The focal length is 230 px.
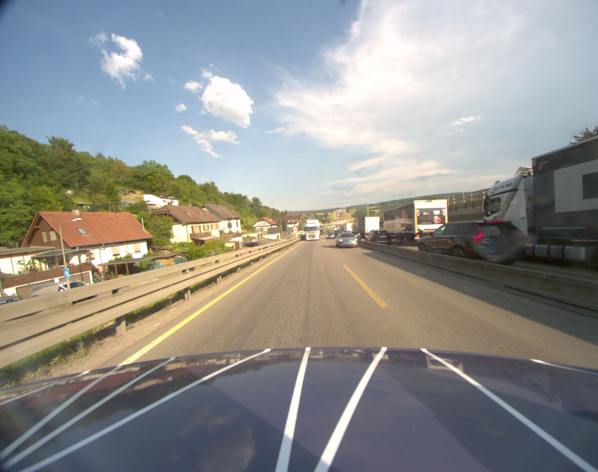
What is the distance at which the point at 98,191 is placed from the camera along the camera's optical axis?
64.5 meters

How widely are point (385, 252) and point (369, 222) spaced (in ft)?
82.5

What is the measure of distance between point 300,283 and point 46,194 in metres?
46.3

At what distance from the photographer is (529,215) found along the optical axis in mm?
8600

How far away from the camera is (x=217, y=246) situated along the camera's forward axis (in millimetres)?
47251

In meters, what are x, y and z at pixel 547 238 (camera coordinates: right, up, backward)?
(8.90, -0.10, -7.67)

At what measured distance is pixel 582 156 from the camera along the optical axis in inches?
259

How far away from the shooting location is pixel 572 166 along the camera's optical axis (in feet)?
22.4

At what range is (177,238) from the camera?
147 feet

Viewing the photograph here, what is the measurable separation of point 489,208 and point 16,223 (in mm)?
51886

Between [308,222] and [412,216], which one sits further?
[308,222]

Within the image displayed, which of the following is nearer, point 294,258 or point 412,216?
point 294,258

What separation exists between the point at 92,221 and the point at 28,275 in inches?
449

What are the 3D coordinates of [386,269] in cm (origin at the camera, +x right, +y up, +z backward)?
(366, -138, -923)

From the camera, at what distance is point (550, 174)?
751cm

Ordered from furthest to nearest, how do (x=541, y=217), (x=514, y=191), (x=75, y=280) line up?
(x=75, y=280) > (x=514, y=191) > (x=541, y=217)

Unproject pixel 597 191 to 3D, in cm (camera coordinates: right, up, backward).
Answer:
(879, 129, -624)

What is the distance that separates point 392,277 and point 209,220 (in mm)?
49712

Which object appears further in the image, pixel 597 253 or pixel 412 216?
pixel 412 216

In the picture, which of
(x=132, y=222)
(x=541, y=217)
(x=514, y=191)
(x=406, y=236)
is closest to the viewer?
(x=541, y=217)

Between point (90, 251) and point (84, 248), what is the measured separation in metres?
0.70

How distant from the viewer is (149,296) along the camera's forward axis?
415 centimetres

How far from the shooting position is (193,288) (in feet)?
18.5
